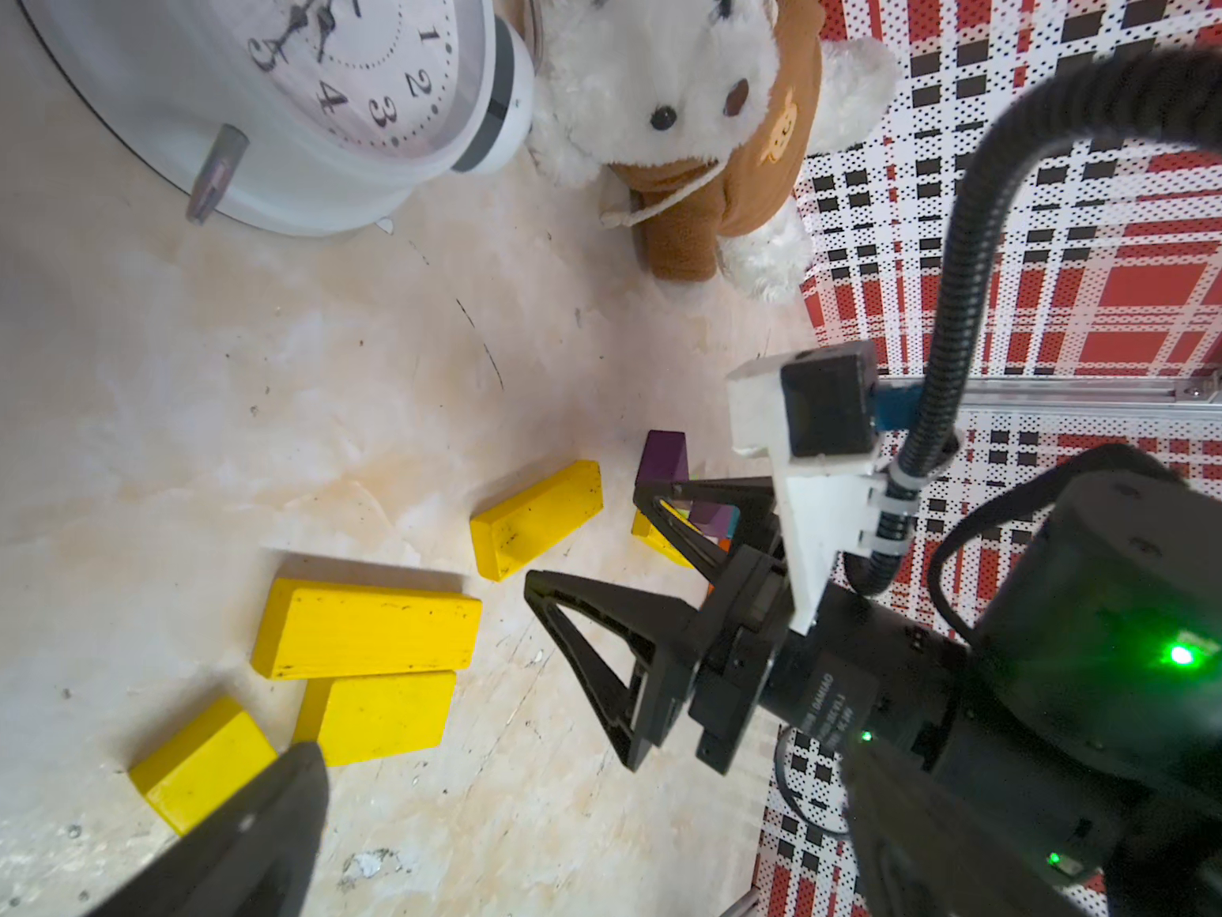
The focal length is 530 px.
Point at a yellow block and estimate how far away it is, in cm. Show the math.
Pixel: (537, 518)
Edge pixels: (523, 491), (553, 545)
Size in pixels = √((553 - 523)² + (545 - 491)²) = 62 px
Actual size ≈ 3.3 cm
Depth = focal length × actual size / size in pixels = 530 × 3.3 / 62 = 28.2 cm
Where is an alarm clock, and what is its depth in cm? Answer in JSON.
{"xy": [294, 107], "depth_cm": 12.8}
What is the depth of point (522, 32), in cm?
24.4
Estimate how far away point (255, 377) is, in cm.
17.4
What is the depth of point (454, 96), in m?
0.17
